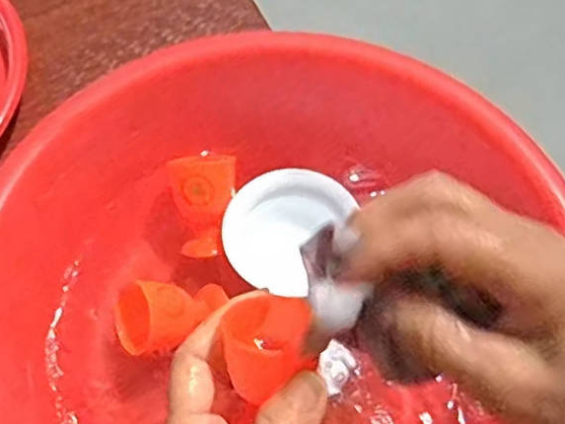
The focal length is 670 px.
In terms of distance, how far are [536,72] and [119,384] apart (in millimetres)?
1521

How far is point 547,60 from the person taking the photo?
1639 millimetres

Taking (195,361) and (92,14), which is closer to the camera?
(195,361)

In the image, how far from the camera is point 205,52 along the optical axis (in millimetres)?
401

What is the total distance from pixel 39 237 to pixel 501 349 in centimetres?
25.4

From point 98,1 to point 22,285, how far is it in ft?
0.95

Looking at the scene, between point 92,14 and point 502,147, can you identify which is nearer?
point 502,147

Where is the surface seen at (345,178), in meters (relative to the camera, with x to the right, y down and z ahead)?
(0.038, -0.019, 0.428)

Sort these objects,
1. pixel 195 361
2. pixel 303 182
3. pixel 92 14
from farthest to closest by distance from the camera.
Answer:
pixel 92 14 → pixel 303 182 → pixel 195 361

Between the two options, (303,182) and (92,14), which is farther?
(92,14)

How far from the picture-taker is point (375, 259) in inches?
9.23

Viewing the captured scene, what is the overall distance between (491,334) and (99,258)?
25.8 centimetres

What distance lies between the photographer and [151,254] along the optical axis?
437 millimetres

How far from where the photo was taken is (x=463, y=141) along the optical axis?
0.39 metres

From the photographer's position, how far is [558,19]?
5.040 ft

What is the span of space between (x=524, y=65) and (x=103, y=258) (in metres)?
1.51

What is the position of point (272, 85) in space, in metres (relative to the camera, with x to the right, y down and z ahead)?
(-0.007, -0.074, 0.413)

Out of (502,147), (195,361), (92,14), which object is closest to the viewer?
(195,361)

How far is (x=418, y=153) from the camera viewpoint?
407mm

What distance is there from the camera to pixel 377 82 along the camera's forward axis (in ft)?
1.32

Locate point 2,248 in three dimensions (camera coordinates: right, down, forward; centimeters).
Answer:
(-14.8, 1.9, 34.2)

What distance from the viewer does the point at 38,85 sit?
0.51 meters

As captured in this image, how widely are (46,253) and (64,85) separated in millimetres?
186
